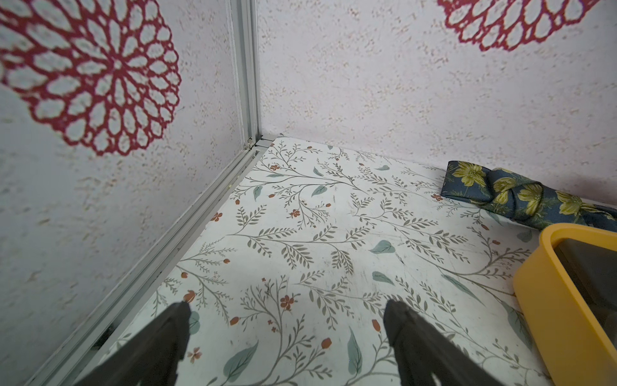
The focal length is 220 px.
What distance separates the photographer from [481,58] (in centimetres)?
31.6

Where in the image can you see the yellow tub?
(550,300)

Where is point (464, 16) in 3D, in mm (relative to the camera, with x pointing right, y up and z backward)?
(238, 226, -299)

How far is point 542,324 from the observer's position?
18.5 cm

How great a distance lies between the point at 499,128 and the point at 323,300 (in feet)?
1.282

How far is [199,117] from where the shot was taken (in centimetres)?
34.1

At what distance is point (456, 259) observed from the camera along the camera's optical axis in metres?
0.250

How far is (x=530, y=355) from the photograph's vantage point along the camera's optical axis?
0.185m

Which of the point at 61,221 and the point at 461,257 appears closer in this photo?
the point at 61,221

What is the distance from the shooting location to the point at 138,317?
193 mm

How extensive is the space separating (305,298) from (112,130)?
255 mm

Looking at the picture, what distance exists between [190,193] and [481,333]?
0.391m

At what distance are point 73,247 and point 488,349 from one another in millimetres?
395

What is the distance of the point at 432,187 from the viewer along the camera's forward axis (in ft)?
1.137

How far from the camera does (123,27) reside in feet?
0.705

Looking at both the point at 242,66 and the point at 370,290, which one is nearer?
the point at 370,290

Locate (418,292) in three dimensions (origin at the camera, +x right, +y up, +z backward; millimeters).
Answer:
(127, -97, -220)

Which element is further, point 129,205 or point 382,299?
point 129,205
